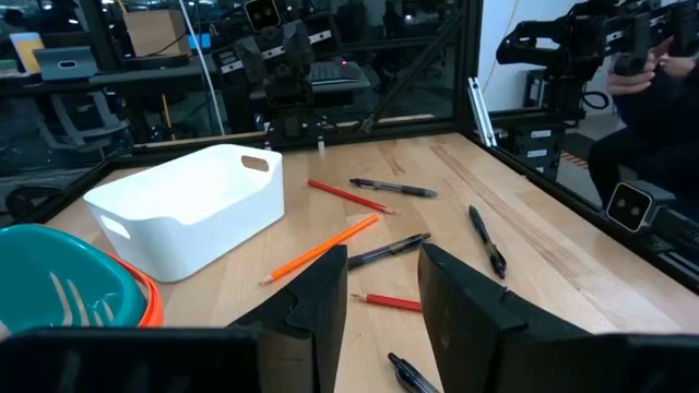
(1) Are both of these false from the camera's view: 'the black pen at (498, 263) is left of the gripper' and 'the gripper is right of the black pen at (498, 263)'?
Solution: yes
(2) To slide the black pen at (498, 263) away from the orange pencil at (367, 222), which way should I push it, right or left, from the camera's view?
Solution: right
